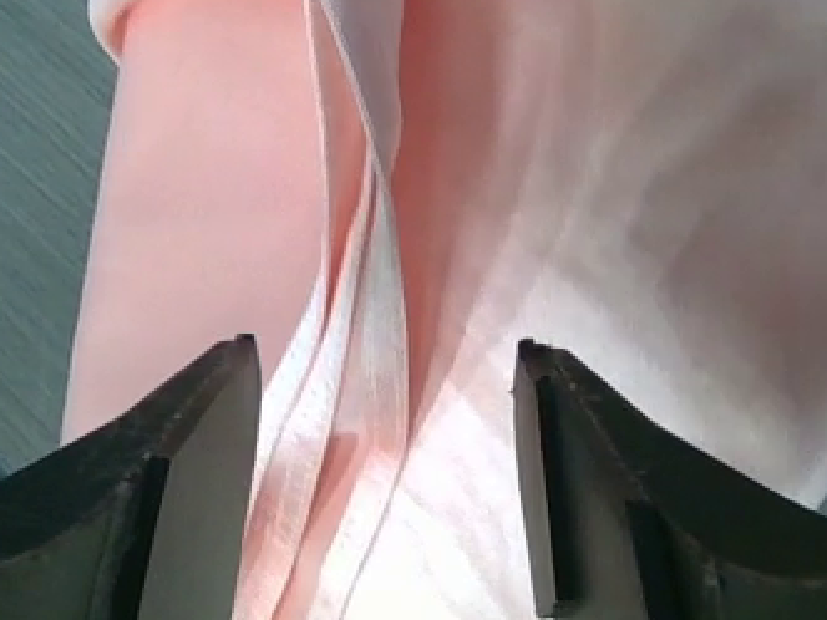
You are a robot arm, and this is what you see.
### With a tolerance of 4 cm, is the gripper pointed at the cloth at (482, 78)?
Yes.

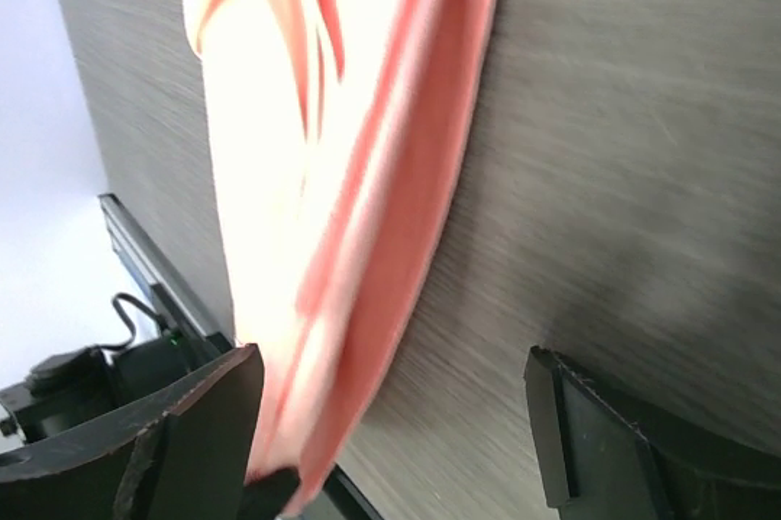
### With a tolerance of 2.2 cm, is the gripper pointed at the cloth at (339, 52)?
No.

